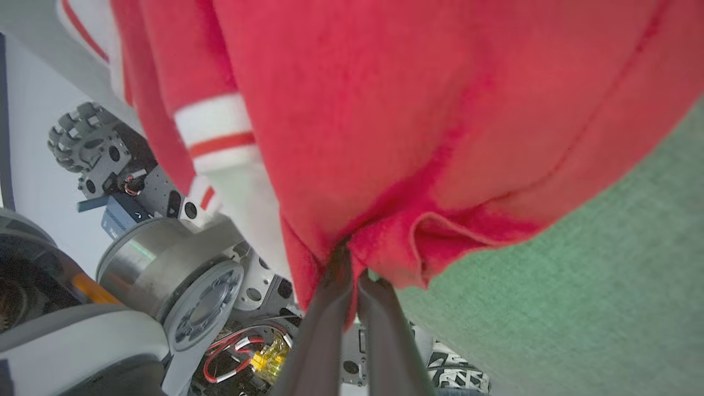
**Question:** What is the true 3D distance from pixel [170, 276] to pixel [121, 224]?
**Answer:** About 22.5 centimetres

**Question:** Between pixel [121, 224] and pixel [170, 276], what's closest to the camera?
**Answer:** Pixel [170, 276]

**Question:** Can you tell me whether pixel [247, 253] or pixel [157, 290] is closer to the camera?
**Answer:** Pixel [157, 290]

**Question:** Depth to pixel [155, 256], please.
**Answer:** About 27.4 centimetres

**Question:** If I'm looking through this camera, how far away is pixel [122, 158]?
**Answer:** About 36.0 centimetres

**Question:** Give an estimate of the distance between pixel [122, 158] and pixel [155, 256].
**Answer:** About 18.0 centimetres

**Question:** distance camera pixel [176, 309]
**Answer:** About 26.6 centimetres

